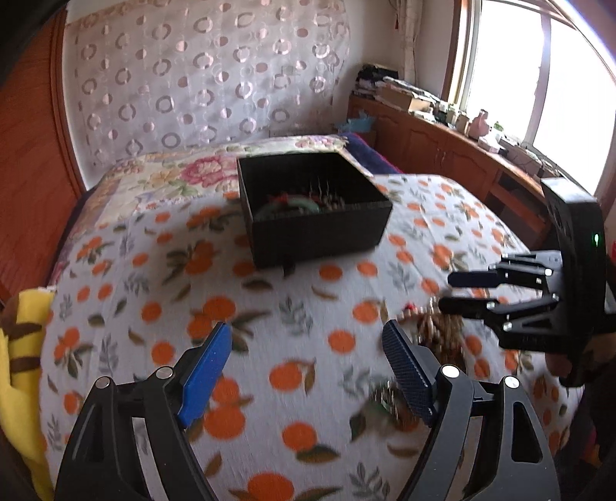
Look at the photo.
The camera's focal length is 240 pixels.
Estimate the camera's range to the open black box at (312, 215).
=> about 17.9cm
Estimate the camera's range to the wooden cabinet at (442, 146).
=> about 118.0cm
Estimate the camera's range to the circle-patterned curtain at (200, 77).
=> about 123.7cm
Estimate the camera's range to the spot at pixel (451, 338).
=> about 15.7cm
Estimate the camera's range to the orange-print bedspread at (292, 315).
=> about 18.0cm
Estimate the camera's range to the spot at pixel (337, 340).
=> about 16.8cm
